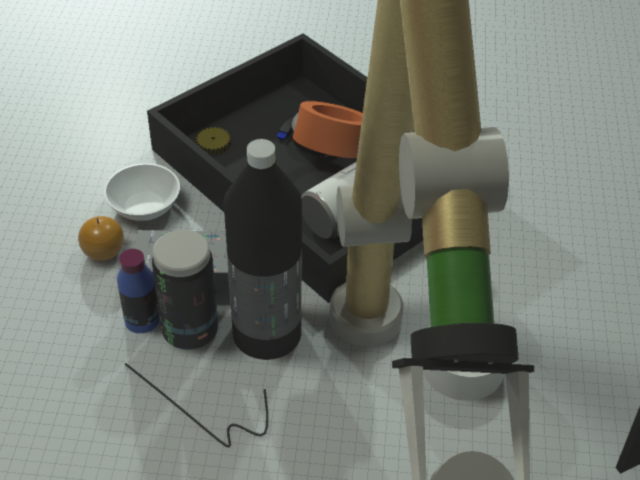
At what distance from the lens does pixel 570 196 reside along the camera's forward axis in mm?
1548

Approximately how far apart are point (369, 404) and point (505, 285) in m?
0.27

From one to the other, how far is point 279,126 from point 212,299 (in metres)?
0.43

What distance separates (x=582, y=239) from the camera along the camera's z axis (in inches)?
58.56

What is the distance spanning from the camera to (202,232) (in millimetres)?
1395

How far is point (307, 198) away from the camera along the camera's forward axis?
144.8cm

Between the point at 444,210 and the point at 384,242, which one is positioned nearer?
the point at 444,210

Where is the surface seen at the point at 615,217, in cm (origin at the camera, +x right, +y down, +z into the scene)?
(42.0, -3.2, 151.9)

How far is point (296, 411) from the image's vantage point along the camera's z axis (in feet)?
4.20

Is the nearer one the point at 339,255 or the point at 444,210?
the point at 444,210

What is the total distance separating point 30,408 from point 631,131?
0.98m

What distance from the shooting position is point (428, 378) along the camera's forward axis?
1.31m

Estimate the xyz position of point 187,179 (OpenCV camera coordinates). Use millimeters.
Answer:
(-193, -88, 1557)

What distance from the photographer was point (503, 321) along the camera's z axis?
1.38 meters

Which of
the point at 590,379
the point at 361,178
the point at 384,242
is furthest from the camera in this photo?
the point at 590,379

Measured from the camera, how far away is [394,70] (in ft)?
3.20

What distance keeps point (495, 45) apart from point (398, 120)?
822 millimetres

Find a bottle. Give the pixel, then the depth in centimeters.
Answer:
(137,292), 130.3 centimeters
